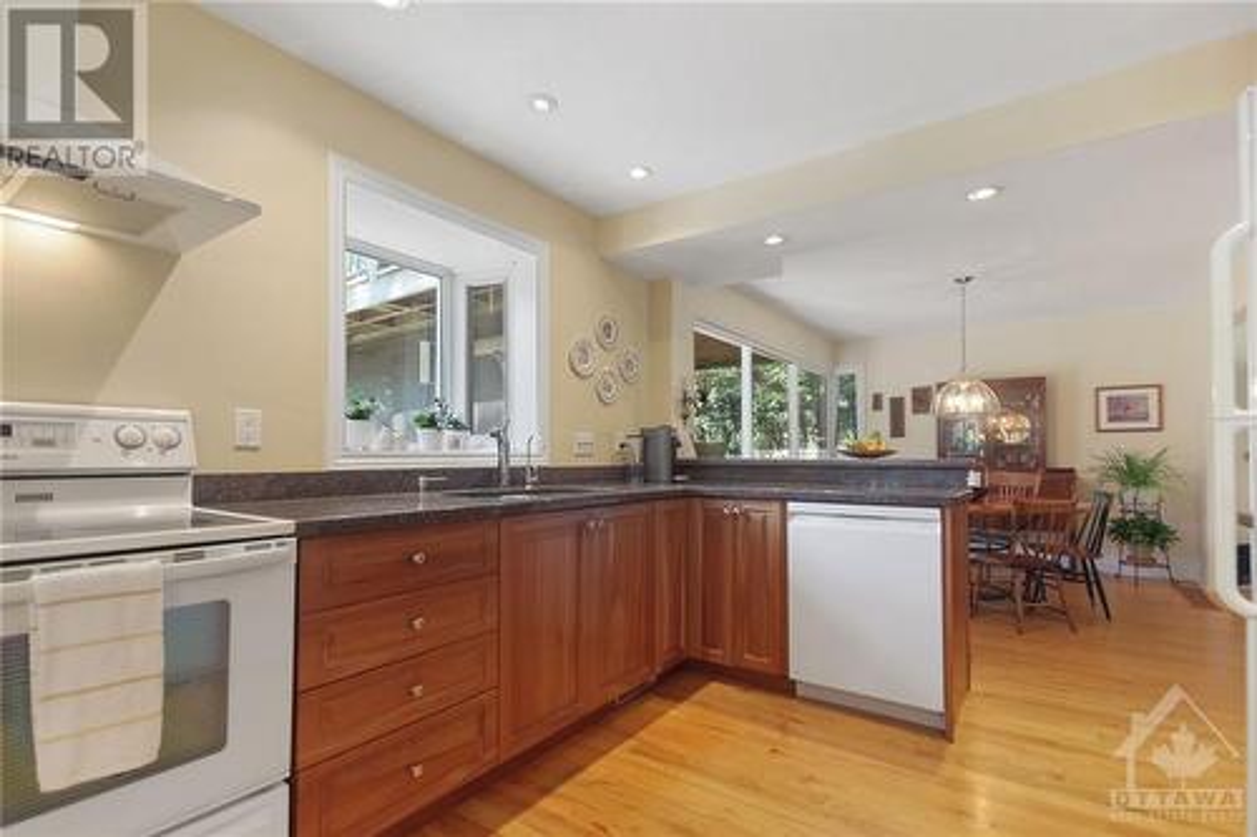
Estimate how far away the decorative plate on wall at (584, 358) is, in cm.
320.5
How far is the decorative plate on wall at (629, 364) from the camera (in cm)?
355.9
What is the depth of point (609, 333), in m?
3.383
